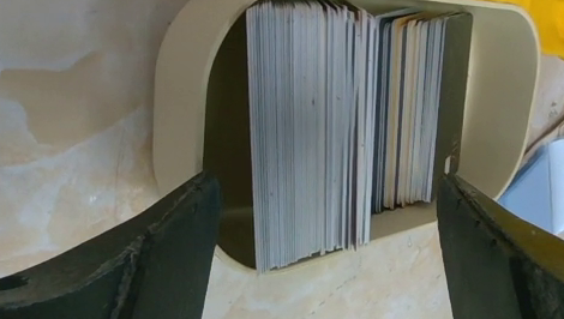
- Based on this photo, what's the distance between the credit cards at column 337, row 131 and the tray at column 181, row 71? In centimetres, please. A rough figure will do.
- 6 cm
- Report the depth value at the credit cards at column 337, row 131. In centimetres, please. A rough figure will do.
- 19 cm
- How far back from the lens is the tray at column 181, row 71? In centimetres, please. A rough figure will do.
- 16 cm
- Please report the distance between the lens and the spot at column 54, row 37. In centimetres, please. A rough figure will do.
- 16 cm
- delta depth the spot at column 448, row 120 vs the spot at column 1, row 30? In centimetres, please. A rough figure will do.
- 9 cm
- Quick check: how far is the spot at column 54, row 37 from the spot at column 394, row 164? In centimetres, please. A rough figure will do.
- 14 cm
